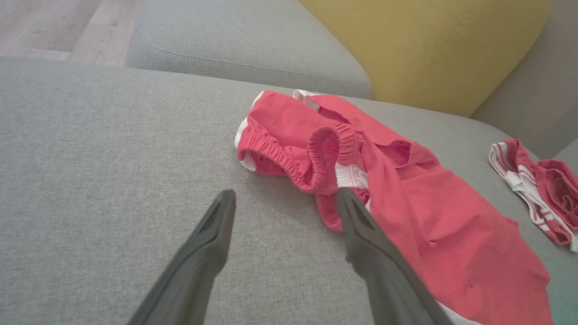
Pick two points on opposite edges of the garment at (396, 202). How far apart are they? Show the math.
True span ≈ 34.4 cm
Opposite edges: (257, 98), (551, 319)
Span in pixels = √((551 − 257)² + (319 − 98)²) = 368 px
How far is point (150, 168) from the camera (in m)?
0.211
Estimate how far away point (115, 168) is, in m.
0.202
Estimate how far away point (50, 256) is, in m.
0.148
